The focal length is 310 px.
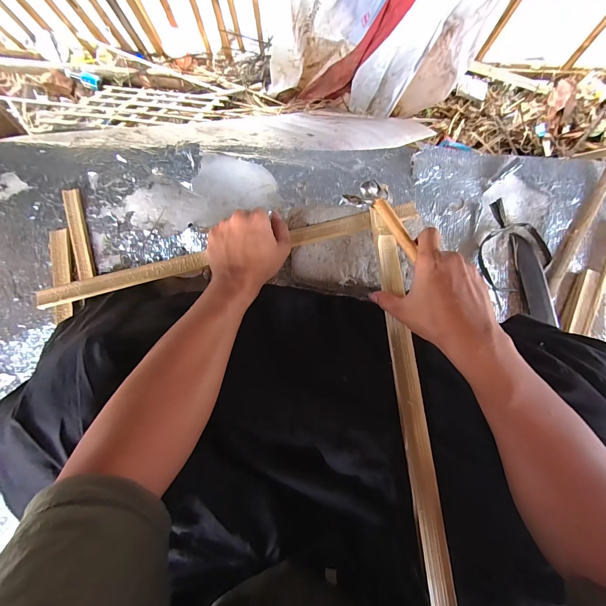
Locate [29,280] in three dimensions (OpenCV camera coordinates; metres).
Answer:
(-0.437, -0.036, 0.489)

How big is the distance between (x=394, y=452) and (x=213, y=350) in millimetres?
225

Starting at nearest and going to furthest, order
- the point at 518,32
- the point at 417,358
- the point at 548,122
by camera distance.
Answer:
the point at 417,358 < the point at 548,122 < the point at 518,32

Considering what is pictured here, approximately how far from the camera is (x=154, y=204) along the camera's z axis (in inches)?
19.29

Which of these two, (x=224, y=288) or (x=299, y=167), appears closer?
(x=224, y=288)

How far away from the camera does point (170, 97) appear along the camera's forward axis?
1138 mm

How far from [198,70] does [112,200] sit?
97.1 centimetres

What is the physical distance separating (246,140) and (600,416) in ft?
2.29

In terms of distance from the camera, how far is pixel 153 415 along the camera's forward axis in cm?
26.2

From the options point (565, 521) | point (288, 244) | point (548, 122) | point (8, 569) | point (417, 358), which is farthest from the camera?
point (548, 122)

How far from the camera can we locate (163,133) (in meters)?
0.65

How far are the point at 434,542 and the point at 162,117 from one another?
4.284 feet

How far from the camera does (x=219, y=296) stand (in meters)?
0.35

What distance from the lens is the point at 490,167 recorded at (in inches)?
21.22

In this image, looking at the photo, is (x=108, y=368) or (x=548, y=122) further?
(x=548, y=122)

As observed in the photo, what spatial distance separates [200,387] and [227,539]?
0.16 metres

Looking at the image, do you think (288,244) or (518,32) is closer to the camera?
(288,244)

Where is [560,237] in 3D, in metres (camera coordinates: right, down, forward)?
(0.430, -0.110, 0.509)

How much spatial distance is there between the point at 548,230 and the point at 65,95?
1.67m

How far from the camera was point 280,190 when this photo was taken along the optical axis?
0.53 m

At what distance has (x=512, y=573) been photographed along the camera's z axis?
29.1 cm

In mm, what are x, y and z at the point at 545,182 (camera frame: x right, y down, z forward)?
(417, -207, 525)

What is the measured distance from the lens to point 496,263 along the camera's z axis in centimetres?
51.4
